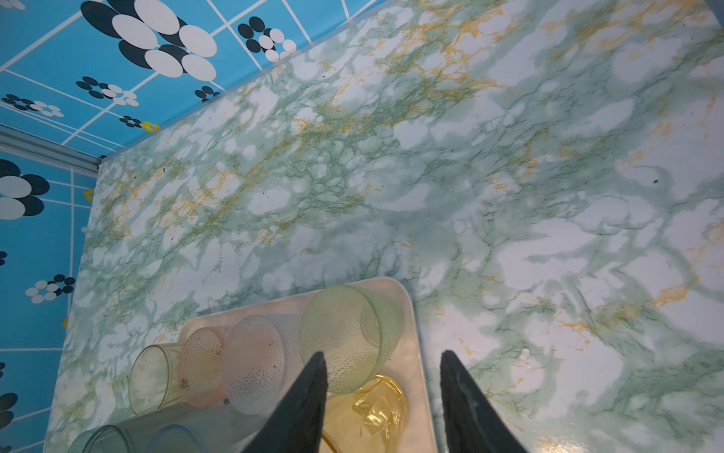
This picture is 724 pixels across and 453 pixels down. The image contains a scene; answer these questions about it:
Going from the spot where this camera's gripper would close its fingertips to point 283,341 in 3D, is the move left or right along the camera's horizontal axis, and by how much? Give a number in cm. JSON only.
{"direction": "left", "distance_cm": 8.7}

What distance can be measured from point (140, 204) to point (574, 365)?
767mm

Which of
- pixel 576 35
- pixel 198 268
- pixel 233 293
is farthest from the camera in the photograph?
pixel 198 268

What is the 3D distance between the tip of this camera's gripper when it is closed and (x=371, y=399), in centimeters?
22.7

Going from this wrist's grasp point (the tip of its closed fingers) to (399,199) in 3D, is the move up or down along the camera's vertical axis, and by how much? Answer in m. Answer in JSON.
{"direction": "up", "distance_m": 0.074}

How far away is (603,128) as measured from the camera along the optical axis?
10.15 inches

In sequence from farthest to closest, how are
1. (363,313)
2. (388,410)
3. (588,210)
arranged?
(388,410) → (588,210) → (363,313)

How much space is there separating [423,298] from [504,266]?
0.295ft

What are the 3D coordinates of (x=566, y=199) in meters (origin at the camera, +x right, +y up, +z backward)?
(0.184, 0.018, -0.256)

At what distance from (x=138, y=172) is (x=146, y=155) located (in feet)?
0.13

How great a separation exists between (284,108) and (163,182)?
31.6 cm

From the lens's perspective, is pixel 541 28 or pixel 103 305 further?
pixel 103 305

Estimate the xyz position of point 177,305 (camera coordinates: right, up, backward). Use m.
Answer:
(-0.349, -0.138, -0.429)

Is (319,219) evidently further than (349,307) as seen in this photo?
Yes

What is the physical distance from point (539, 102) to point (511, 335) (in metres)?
0.24

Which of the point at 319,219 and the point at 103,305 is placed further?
the point at 103,305

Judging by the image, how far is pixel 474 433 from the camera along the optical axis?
61 millimetres

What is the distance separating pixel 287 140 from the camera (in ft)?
1.37

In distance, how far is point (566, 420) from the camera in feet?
0.72

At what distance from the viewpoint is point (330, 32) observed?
0.47 metres

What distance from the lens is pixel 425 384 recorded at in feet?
0.85

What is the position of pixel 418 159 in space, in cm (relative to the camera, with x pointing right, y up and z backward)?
(4.7, 7.2, -32.5)

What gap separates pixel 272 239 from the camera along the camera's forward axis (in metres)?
0.38

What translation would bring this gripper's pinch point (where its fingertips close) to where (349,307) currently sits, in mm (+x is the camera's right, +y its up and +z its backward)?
(-26, -17, -112)

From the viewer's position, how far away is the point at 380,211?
1.076 feet

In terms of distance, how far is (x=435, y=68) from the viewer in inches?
13.59

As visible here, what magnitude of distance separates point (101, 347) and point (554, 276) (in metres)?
0.76
